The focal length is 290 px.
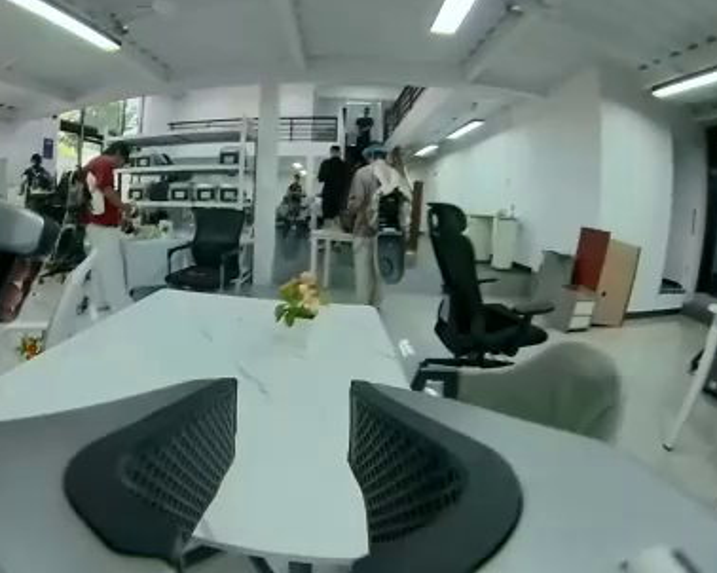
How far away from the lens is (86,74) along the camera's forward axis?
2130mm

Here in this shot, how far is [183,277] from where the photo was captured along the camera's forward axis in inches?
79.28

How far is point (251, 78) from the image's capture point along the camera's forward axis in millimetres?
2905

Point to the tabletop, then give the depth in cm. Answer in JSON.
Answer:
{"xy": [249, 378], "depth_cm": 48.4}

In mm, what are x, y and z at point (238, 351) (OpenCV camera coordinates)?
(-242, 142, 561)

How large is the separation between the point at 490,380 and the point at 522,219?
4091mm

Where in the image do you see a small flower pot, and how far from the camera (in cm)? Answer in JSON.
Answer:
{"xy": [296, 304], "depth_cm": 57.4}

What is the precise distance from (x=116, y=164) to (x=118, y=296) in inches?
47.46

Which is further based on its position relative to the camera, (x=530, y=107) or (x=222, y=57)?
(x=530, y=107)

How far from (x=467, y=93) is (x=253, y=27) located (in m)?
3.039

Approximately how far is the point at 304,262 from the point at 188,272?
266.4cm

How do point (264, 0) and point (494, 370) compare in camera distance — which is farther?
point (264, 0)

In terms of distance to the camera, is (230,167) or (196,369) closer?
(196,369)

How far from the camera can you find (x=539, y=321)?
2990mm

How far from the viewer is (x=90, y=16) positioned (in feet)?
3.826

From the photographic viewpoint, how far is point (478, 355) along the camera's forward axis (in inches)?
70.36

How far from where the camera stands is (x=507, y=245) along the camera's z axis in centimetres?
426.9

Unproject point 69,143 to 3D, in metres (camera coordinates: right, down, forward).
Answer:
(-5.888, -2.851, 3.550)

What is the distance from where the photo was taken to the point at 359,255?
265.7cm
